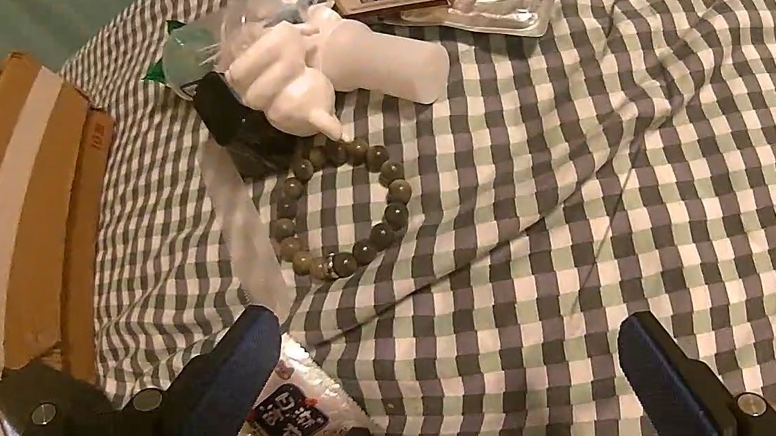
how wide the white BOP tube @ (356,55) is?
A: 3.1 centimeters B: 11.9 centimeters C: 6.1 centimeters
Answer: A
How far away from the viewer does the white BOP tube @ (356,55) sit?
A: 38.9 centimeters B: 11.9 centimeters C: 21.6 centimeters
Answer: C
